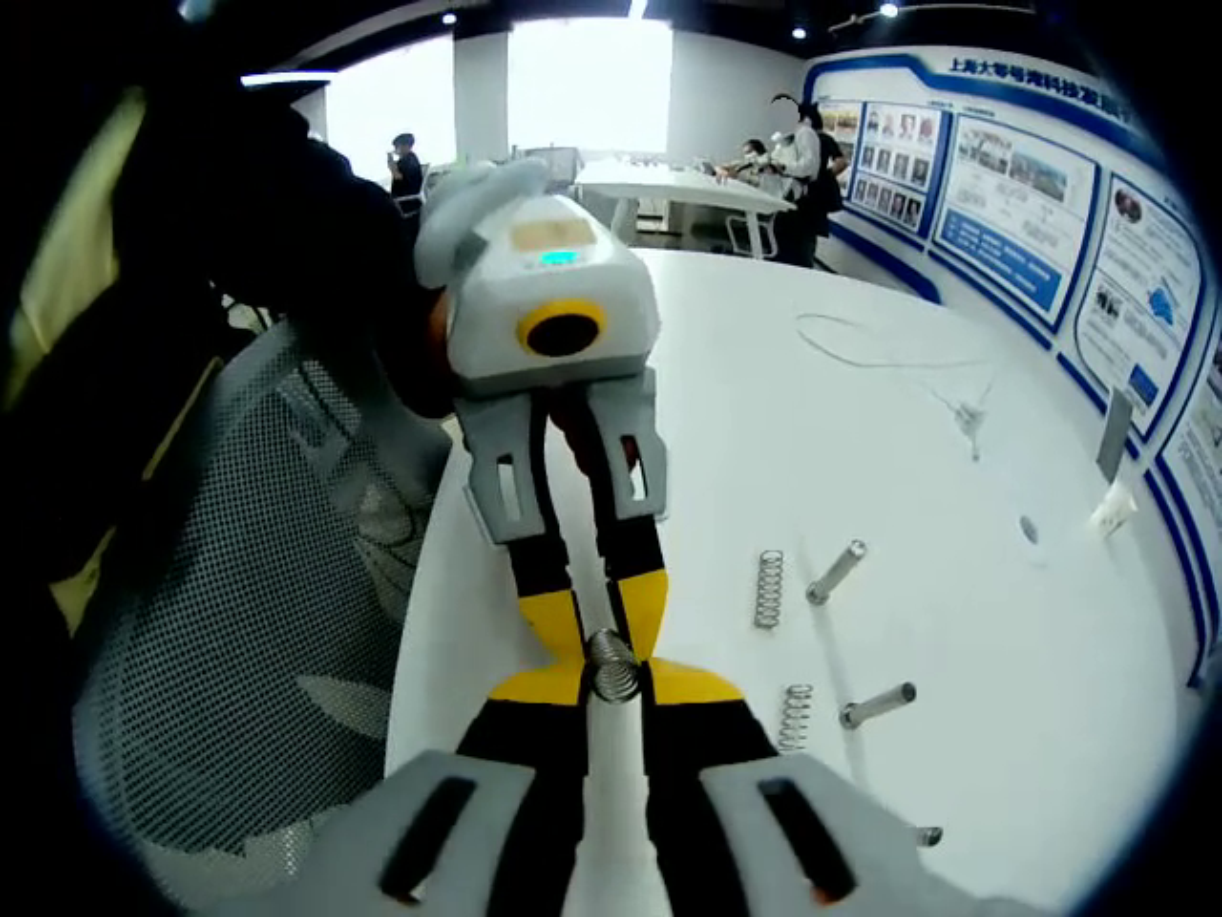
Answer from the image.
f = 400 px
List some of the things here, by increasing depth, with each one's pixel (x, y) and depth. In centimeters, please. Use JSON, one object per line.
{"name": "metal pin", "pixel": [852, 715], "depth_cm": 16.9}
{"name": "metal pin", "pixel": [818, 593], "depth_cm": 22.6}
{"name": "white table", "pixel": [627, 184], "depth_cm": 164.4}

